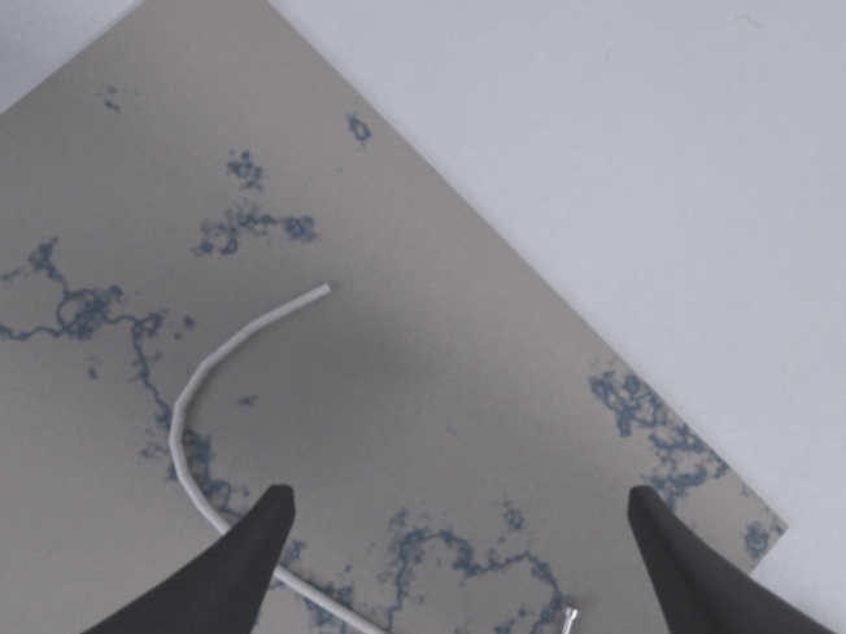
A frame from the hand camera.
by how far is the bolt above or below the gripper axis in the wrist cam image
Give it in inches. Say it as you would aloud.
Down by three inches.
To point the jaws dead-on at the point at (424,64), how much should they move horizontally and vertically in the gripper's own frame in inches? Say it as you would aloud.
Left by one inch, up by four inches.
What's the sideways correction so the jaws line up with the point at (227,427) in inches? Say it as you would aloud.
Left by three inches.
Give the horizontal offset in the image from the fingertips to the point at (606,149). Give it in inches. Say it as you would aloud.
Right by two inches.
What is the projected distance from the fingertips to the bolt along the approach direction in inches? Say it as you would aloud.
Two inches.
